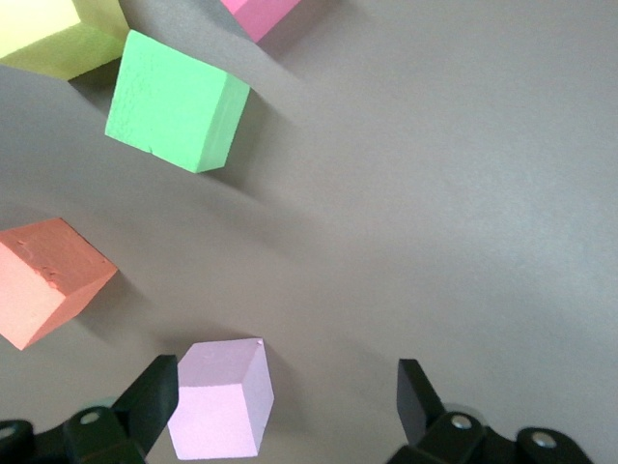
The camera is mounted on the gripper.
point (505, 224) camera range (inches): 10.7
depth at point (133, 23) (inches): 10.1
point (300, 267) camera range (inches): 11.5
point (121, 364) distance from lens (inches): 12.8
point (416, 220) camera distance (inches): 10.8
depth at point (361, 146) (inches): 10.4
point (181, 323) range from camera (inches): 12.2
